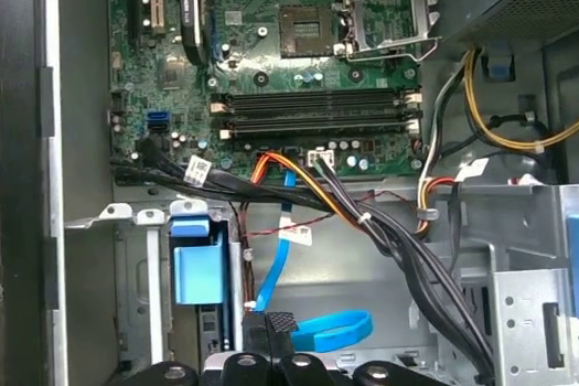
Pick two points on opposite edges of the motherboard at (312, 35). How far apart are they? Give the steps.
Actual span: about 24.3 cm
Edges: (111, 35), (427, 35)
Apparent span = 427 - 111 = 316 px
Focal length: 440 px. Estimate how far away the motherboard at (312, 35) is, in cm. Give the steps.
Depth = focal length * actual span / apparent span = 440 * 24.3 / 316 = 33.8 cm
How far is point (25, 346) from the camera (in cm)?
18.3
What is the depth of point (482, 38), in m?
0.31
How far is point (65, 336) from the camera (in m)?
0.19
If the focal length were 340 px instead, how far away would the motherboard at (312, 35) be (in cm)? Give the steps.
Depth = focal length * actual span / apparent span = 340 * 24.3 / 316 = 26.1 cm
